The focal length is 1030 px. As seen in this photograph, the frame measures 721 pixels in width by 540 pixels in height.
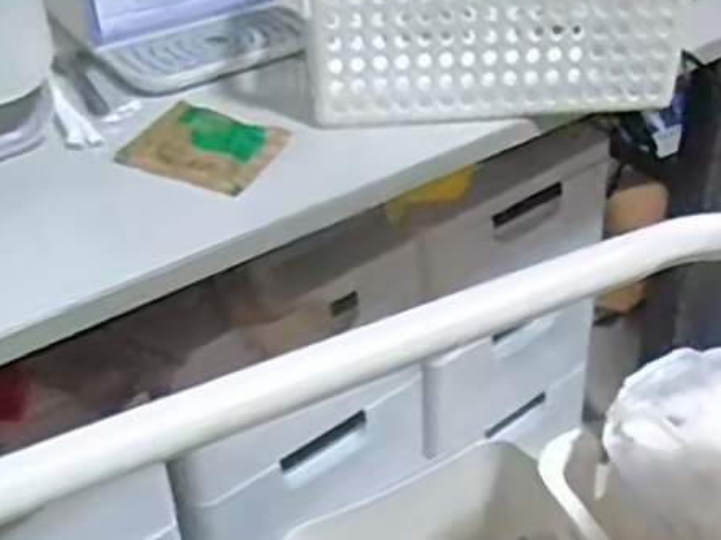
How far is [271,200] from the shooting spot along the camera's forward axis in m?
0.730

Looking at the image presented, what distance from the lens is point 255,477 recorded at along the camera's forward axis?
100.2 centimetres

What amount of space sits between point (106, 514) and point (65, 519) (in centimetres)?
3.6

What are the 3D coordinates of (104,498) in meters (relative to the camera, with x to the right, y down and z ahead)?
(-0.224, 0.202, 0.931)

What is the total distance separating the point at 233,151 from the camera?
2.197ft

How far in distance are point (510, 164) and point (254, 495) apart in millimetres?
416

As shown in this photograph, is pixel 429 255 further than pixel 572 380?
No

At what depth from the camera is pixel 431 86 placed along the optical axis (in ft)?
2.249

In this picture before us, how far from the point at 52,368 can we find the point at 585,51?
1.532ft

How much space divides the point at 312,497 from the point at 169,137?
1.540 ft

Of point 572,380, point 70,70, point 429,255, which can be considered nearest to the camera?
point 70,70

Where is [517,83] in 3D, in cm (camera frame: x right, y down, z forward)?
(10.5, -12.5, 68.8)

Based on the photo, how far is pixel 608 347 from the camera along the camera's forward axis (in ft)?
5.150

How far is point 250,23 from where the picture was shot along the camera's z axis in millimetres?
799

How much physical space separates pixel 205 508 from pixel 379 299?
0.251m

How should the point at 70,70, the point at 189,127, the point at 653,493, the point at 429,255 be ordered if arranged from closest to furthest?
1. the point at 653,493
2. the point at 189,127
3. the point at 70,70
4. the point at 429,255

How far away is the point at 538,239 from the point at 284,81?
0.426 meters

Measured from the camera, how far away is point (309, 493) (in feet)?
3.382

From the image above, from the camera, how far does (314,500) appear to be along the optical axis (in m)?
1.034

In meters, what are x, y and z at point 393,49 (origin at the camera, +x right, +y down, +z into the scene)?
(0.022, -0.142, 0.667)

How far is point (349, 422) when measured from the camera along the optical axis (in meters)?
1.061

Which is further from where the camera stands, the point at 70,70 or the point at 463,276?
the point at 463,276

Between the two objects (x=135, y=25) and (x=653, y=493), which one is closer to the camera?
(x=653, y=493)
